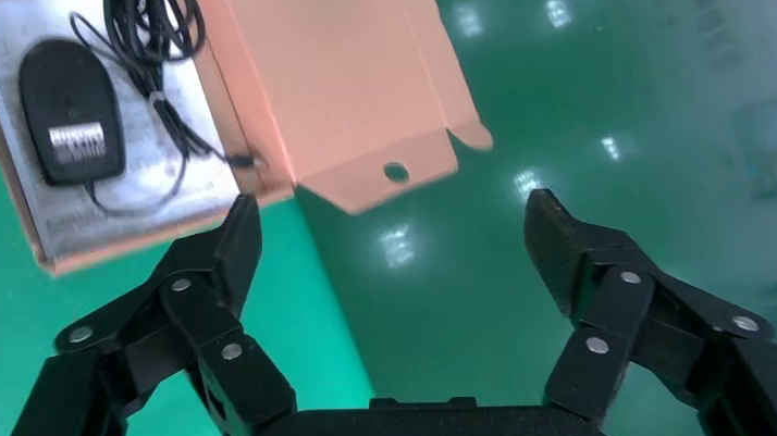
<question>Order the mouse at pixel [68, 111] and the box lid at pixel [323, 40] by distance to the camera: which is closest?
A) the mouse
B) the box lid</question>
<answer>A)</answer>
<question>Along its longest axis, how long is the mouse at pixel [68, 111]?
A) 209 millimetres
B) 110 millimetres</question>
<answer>B)</answer>
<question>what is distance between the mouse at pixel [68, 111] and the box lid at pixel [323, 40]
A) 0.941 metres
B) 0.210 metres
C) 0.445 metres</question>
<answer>B)</answer>
